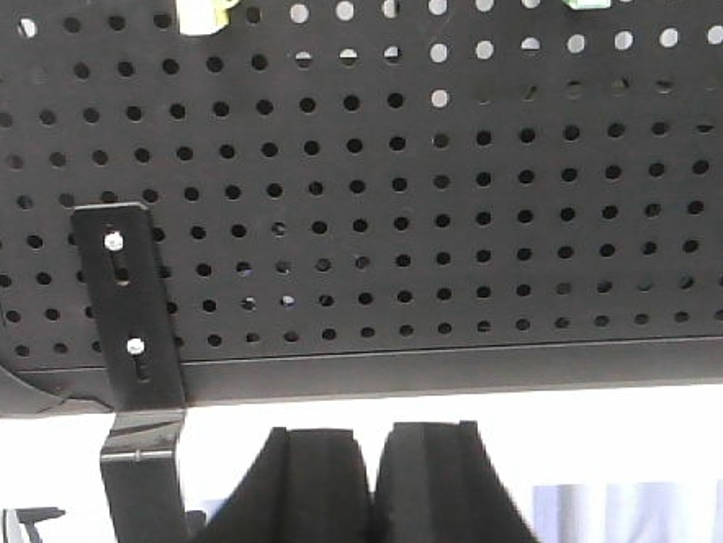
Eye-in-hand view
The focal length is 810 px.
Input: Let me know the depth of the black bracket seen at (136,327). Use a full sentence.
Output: Measured from the camera, the black bracket seen at (136,327) is 32 cm away.
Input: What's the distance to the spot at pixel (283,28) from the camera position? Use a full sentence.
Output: Looking through the camera, the spot at pixel (283,28) is about 28 cm away.
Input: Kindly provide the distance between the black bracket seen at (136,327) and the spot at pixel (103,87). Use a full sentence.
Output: The estimated distance from the spot at pixel (103,87) to the black bracket seen at (136,327) is 10 cm.
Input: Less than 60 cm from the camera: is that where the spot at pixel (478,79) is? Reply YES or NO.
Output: YES
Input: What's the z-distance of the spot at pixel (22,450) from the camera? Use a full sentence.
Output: Looking through the camera, the spot at pixel (22,450) is about 34 cm away.
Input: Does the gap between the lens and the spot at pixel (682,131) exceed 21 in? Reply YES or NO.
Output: NO
